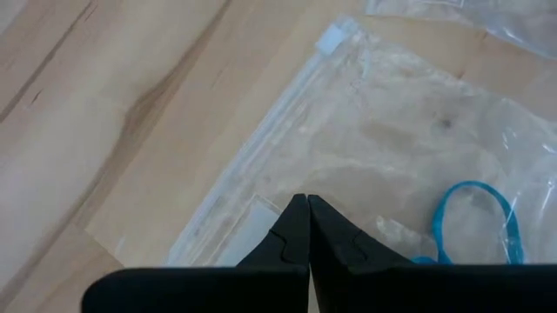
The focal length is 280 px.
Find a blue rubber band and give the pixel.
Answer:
(474,221)

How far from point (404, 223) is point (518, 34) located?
11.2 cm

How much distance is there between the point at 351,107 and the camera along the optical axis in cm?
14.2

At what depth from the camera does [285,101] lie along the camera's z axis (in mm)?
147

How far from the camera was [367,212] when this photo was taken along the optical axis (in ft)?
0.427

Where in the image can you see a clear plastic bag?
[374,149]

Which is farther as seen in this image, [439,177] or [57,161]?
[57,161]

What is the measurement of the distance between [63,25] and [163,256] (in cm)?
16.0

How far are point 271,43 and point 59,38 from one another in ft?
0.444

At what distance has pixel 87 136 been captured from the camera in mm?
157

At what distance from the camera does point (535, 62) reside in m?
0.136

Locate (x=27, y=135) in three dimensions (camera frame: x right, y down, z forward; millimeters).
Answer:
(-147, -14, 162)

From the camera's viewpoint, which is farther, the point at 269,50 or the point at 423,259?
the point at 269,50

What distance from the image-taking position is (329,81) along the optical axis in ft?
0.481

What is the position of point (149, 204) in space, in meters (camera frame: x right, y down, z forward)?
(-0.067, 0.023, 0.144)

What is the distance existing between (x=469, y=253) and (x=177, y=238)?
0.136m

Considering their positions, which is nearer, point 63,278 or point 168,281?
point 168,281

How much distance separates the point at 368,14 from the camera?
0.500 feet

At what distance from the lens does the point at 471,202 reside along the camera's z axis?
5.05 inches
